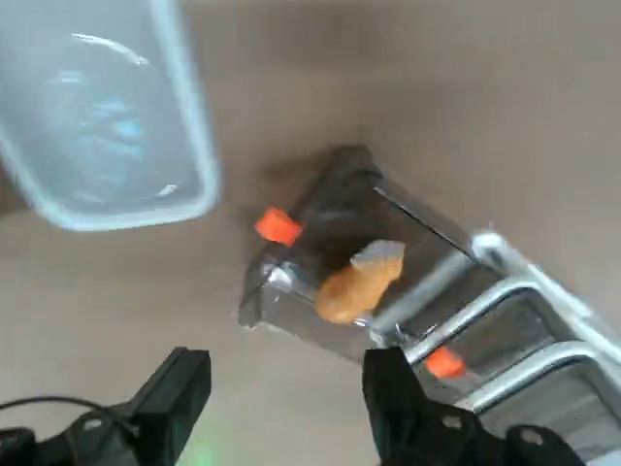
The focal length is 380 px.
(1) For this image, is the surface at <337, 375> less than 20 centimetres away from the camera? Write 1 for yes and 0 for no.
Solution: 0
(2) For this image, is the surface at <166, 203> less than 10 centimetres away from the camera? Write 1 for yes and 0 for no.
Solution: 0
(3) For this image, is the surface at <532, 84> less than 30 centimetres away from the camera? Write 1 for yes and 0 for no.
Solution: 1
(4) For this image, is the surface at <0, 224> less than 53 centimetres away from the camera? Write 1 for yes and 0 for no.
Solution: 1
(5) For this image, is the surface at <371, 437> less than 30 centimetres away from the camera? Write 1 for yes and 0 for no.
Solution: 0
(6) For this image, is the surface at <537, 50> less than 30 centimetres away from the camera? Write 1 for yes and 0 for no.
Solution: 1
